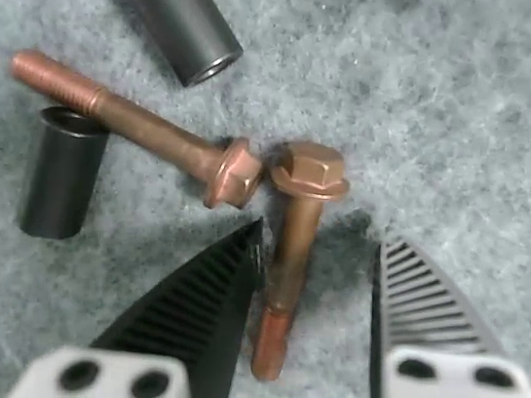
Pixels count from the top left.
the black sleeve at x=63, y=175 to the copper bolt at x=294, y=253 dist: 7 cm
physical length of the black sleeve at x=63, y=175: 4 cm
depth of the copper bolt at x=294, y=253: 12 cm
